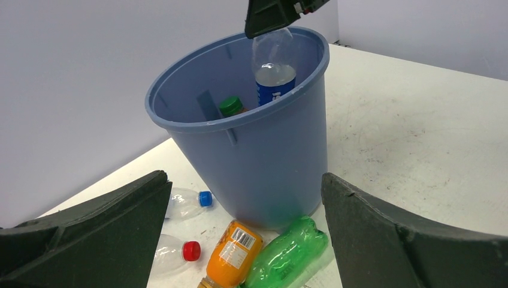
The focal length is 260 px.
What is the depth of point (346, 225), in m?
0.107
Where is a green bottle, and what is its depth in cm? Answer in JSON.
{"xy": [283, 260], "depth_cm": 37.1}
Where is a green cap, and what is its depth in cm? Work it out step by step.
Location: (232, 106)
Opposite edges: (221, 112), (240, 100)
Size in the image = sqrt((240 - 221)^2 + (112 - 100)^2) = 22 px
Actual size ≈ 4.0 cm
Depth = focal length * actual size / size in the image = 260 * 4.0 / 22 = 47.3 cm
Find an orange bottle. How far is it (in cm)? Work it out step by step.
Location: (238, 246)
Opposite edges: (213, 252), (248, 271)
Size in the image = sqrt((248 - 213)^2 + (271 - 252)^2) = 40 px
Actual size ≈ 6.0 cm
Depth = focal length * actual size / size in the image = 260 * 6.0 / 40 = 39.0 cm
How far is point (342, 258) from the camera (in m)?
0.112
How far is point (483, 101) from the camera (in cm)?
54.3
